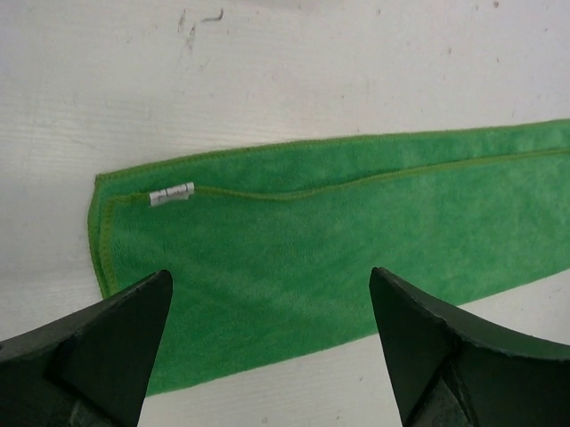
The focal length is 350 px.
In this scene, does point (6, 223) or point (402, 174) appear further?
point (402, 174)

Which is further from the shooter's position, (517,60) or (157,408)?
(517,60)

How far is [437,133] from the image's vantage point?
294mm

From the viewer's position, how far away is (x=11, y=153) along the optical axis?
0.602 ft

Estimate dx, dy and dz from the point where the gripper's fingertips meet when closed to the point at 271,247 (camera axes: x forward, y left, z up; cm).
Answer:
(9.6, 0.6, 0.2)

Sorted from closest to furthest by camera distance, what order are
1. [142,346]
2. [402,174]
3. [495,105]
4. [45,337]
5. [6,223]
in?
[45,337]
[142,346]
[6,223]
[402,174]
[495,105]

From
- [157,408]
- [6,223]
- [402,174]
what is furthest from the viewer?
[402,174]

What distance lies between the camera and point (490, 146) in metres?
0.32

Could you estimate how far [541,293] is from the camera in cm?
36.9

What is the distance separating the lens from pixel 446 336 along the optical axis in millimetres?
81

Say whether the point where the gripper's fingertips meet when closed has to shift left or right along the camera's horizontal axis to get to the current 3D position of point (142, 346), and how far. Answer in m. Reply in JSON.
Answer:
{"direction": "left", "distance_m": 0.042}

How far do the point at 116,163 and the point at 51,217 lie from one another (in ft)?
0.15

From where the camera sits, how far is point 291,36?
236 millimetres

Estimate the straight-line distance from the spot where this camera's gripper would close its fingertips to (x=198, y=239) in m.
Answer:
0.09

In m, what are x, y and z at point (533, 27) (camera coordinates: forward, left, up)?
(0.325, -0.229, 0.179)

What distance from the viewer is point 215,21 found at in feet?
0.71

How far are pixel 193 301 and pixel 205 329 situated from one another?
2.2 centimetres

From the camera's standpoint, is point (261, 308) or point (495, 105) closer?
point (261, 308)

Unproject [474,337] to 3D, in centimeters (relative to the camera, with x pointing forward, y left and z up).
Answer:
(7.7, -4.1, -2.7)

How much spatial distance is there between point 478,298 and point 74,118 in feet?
1.17

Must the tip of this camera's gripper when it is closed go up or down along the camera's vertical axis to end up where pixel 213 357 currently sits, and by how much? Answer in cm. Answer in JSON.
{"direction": "down", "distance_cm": 7.2}

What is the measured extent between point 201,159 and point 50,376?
16.4 cm

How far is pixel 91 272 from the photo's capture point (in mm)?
204

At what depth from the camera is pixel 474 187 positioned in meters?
0.31

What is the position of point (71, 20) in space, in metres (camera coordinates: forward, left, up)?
(0.187, 0.120, 0.107)

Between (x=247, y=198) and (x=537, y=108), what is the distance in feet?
1.01

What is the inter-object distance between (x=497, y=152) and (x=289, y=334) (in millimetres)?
254
